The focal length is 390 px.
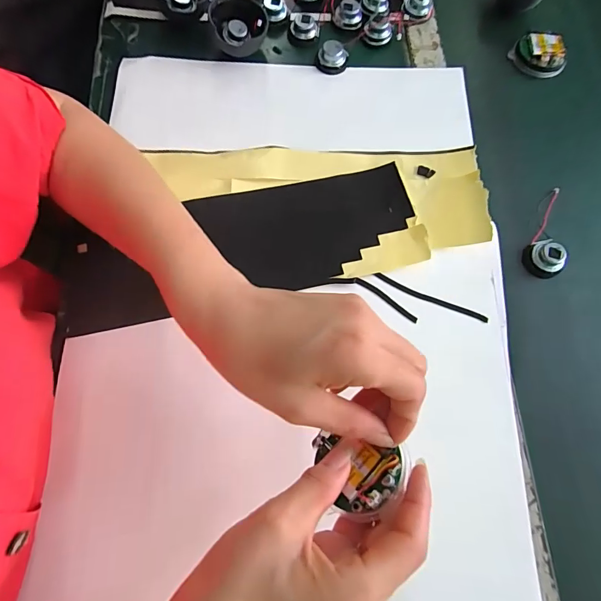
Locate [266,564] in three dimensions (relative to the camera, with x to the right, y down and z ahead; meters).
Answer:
(-0.016, 0.123, 0.183)

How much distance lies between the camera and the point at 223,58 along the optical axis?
426 mm

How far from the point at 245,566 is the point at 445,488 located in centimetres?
21.1

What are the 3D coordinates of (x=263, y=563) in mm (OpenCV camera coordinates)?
(-17, 123, 183)

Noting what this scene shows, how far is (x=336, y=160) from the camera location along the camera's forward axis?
39.1 cm

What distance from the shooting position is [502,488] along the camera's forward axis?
0.317 meters

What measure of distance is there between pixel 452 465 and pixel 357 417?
172 millimetres

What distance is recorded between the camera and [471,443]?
33.6 centimetres

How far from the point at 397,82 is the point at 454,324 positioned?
28.4 cm

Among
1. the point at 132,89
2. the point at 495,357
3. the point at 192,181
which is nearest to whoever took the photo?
the point at 495,357

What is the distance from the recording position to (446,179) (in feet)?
1.274

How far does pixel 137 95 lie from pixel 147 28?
0.089 m

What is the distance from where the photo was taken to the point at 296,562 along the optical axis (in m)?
0.186

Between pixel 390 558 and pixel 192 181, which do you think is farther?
pixel 192 181

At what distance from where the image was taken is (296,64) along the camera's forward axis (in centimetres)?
43.7

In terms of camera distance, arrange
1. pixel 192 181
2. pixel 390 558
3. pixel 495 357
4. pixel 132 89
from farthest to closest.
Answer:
1. pixel 132 89
2. pixel 192 181
3. pixel 495 357
4. pixel 390 558

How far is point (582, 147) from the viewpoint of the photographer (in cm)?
51.0

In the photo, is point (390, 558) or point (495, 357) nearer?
point (390, 558)

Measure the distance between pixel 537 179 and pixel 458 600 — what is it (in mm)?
523

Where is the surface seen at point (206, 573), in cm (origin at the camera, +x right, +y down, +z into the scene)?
(-4.5, 13.1, 18.9)

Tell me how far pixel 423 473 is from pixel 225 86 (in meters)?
0.428

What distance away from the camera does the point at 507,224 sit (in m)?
0.605
